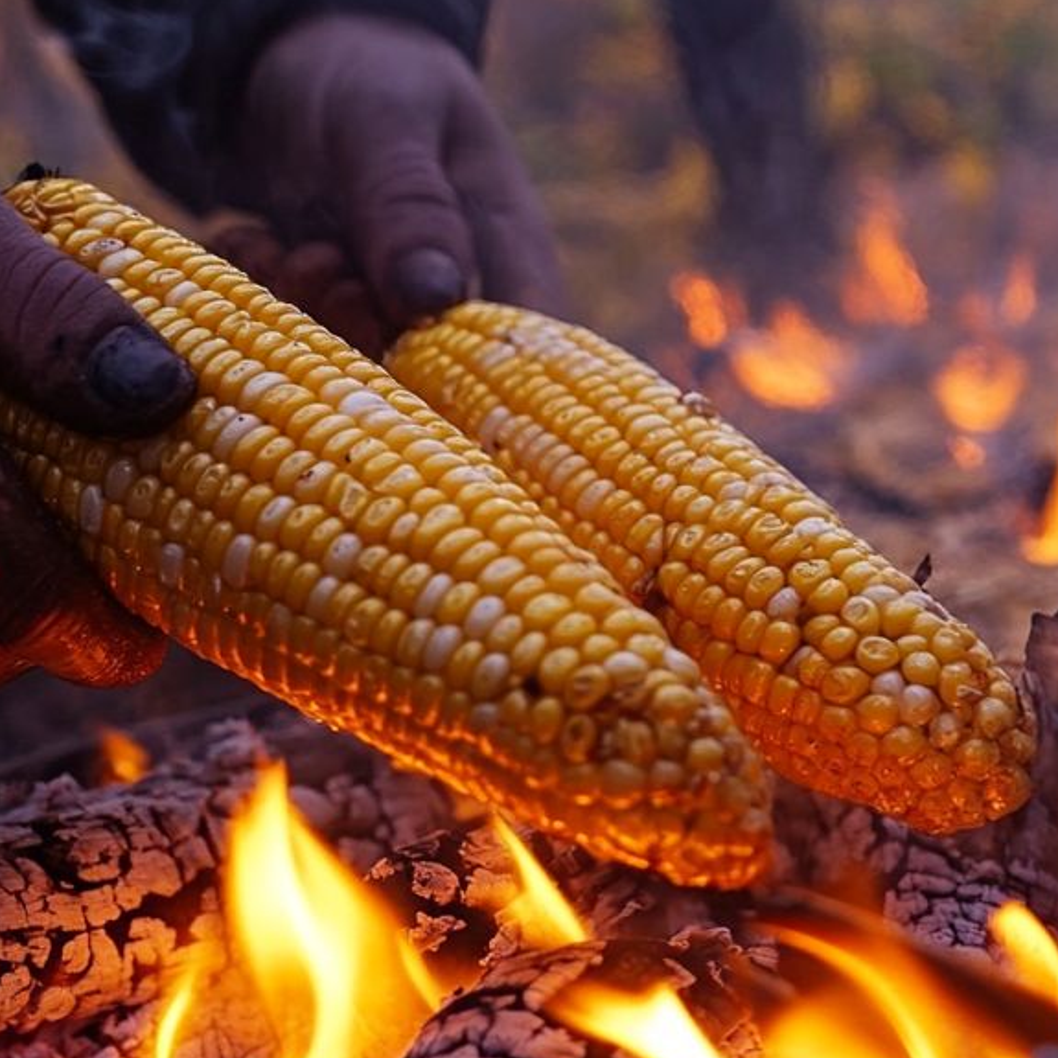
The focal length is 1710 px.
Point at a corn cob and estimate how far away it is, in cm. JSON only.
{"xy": [383, 565], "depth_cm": 31.0}
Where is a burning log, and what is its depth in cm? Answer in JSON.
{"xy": [24, 900], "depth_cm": 36.5}
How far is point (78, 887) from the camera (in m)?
0.373
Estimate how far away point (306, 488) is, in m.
0.321
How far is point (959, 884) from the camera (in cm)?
37.5
